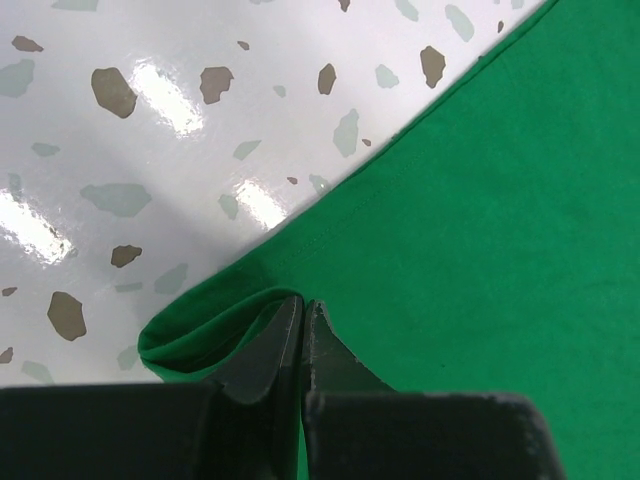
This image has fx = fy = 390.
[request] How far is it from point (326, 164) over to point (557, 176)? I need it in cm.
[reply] 15.2 centimetres.
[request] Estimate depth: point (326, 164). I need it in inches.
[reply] 7.3 inches.
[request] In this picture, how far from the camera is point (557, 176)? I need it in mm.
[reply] 238 millimetres.
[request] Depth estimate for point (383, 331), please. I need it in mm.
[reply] 211 millimetres.
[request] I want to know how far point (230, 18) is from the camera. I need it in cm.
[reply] 16.0 centimetres.
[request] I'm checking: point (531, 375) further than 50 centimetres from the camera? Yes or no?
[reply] No.
